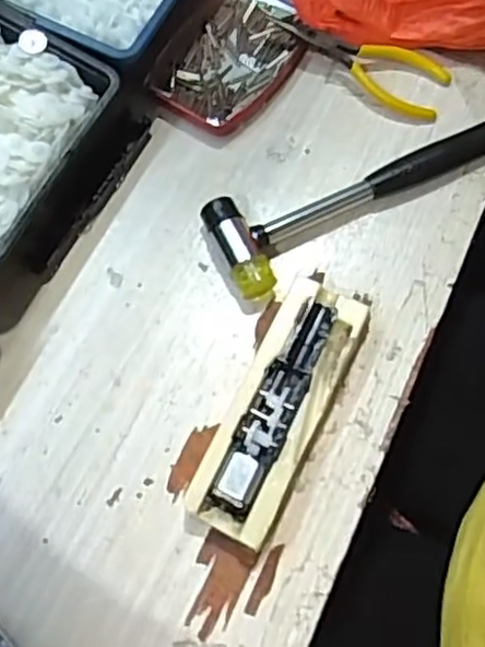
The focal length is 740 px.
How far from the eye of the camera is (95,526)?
15.83 inches

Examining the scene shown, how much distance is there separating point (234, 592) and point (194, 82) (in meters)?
0.303

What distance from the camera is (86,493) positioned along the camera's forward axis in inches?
16.04

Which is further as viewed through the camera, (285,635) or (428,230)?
(428,230)

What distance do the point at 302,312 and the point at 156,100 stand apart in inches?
6.80

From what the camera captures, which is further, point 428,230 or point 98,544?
point 428,230

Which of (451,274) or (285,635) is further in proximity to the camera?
(451,274)

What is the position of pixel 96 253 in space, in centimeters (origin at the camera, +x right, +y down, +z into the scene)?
(-8.8, -4.3, 44.6)

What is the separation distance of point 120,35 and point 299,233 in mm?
167

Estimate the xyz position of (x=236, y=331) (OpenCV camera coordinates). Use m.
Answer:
(-0.003, 0.003, 0.435)

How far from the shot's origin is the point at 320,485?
1.346ft

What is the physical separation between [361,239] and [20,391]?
8.54 inches

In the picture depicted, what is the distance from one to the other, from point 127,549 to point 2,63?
0.276 meters

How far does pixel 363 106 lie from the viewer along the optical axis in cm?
47.7

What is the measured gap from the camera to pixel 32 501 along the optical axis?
15.98 inches

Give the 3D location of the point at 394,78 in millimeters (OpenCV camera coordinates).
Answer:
(104, -166, 488)

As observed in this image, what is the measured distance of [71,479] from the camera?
409 mm

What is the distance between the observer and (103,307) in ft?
1.438

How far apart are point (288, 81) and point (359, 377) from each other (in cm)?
20.4

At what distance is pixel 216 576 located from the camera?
0.396 meters

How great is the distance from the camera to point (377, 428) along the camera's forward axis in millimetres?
417
